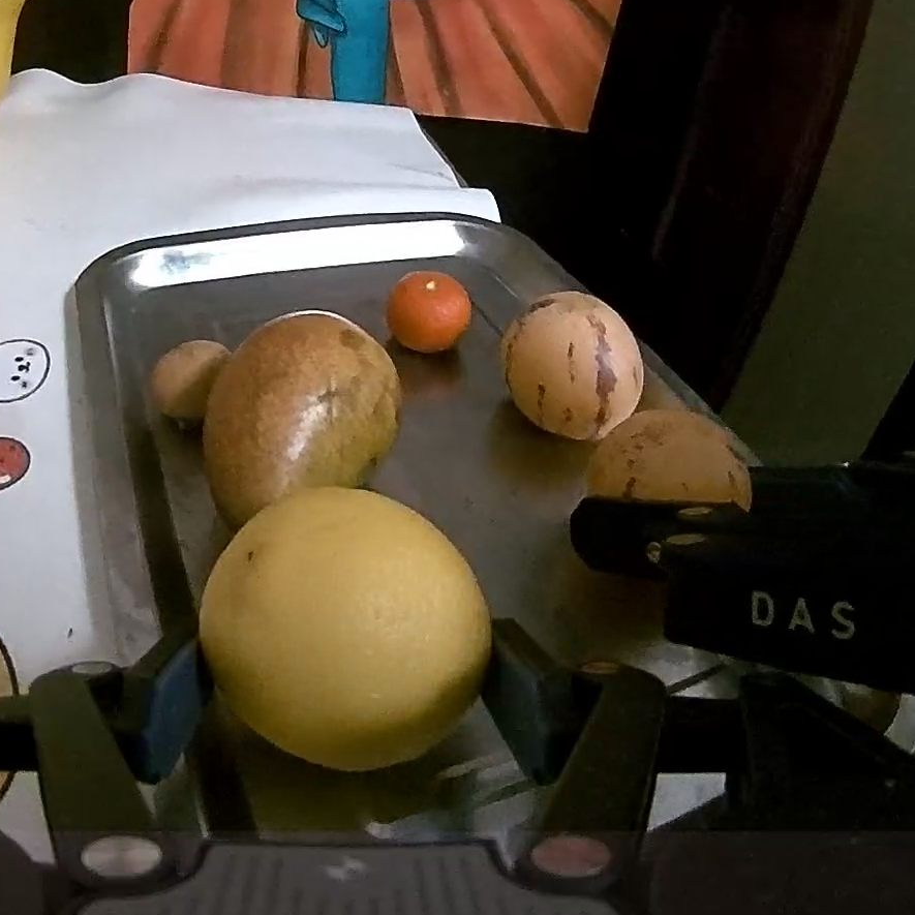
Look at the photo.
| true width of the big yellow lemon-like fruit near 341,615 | 5.2 centimetres. |
